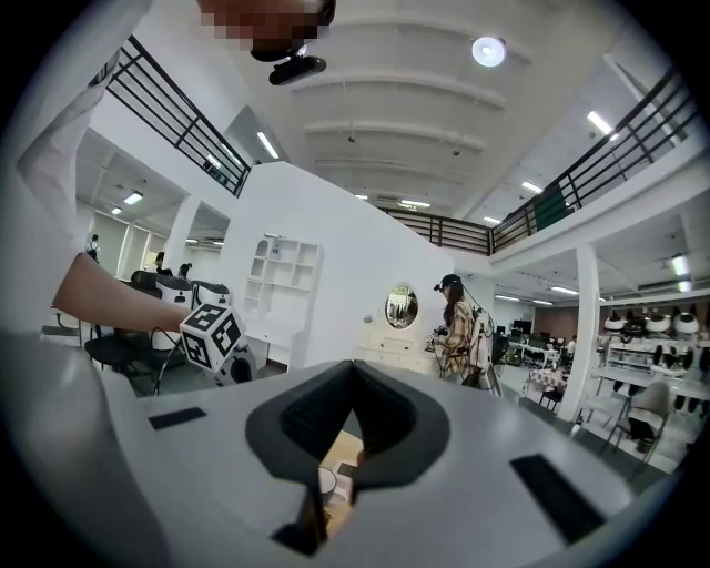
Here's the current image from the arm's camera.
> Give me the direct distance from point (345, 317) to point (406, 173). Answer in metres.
5.58 m
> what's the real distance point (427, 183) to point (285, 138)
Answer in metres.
4.96 m
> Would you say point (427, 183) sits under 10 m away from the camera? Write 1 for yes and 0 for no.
1
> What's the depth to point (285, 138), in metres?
3.65 m
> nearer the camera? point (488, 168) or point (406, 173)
point (488, 168)
